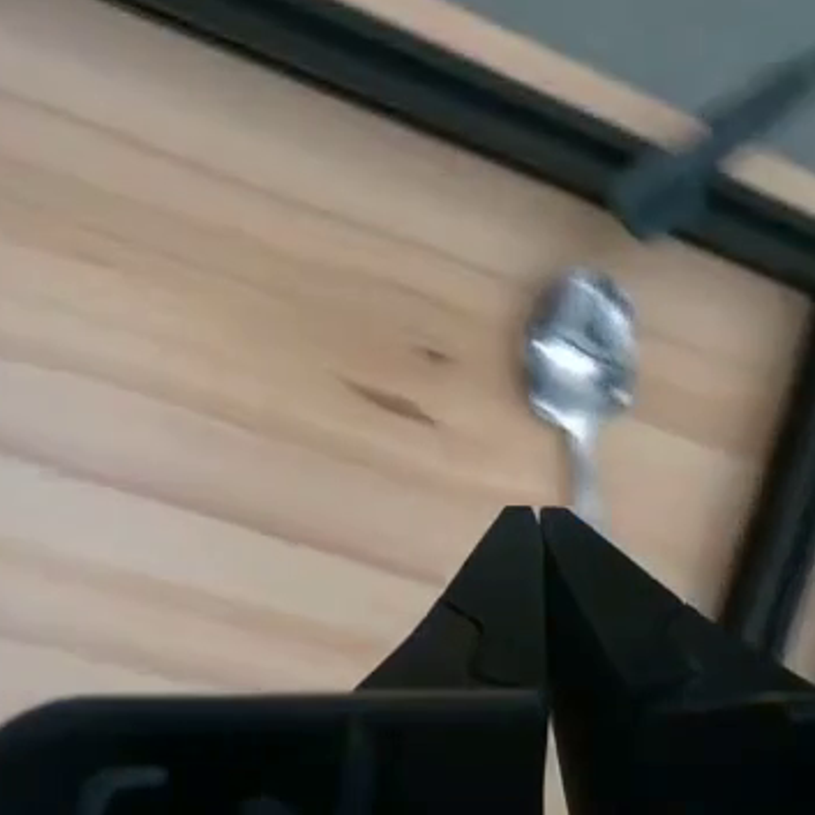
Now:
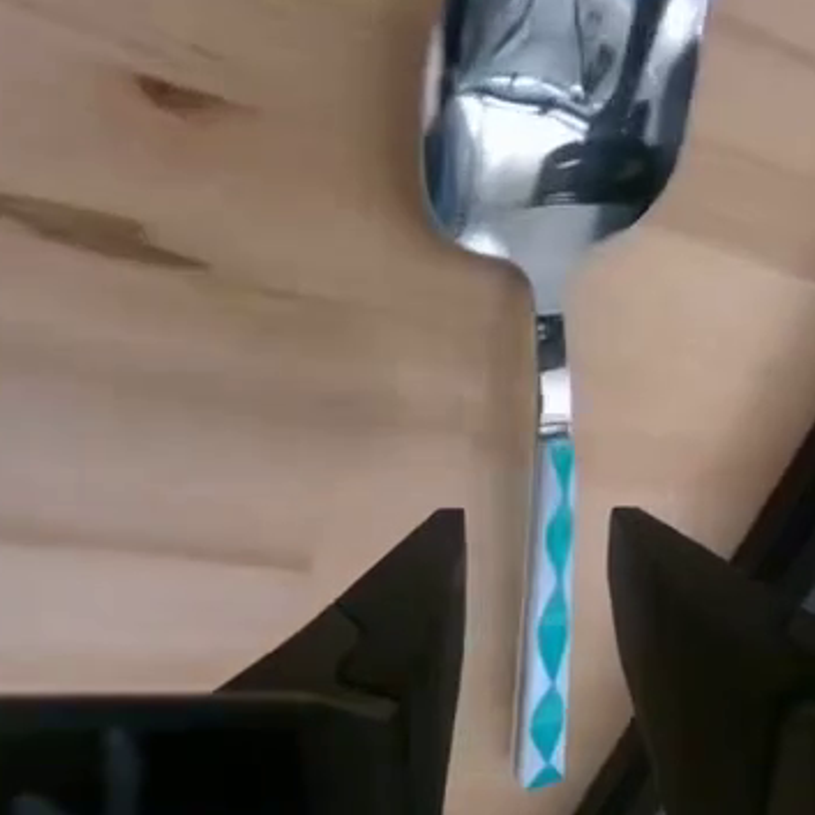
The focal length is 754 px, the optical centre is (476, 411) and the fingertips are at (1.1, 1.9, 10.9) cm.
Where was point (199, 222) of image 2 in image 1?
[437, 403]
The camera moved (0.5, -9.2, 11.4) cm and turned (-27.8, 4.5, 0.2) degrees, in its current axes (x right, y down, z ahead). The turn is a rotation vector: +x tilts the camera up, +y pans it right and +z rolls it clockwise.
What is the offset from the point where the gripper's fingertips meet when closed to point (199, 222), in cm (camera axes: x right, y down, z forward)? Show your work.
Same point in image 1: (437, 403)
Lens distortion: small
With the camera's turn undone = (437, 403) rotated by (27.8, -4.5, -0.2) degrees = (366, 2)
Shift in y = 2 - 222 = -220 px
Pixels from centre = 2 - 411 = -409 px
Depth = (focal length * move down - pixels from centre * move ahead) / shift = (754 * (-9.2) - (-409) * 11.4) / (-220) = (-6936.8 - (-4662.6)) / (-220) = -2274.2 / (-220) = 10.3 cm
Right of the camera = (x - centre x) * depth / focal length = (199 - 476) * 10.3 / 754 = -3.8 cm
Down from the camera = (y - centre y) * depth / focal length = (222 - 411) * 10.3 / 754 = -2.6 cm
From the fingertips = (right, down, depth) - fingertips = (-3.8, -2.6, 10.3) - (1.1, 1.9, 10.9) = (-4.9, -4.5, -0.6) cm
Is that point where the fingertips would close? no
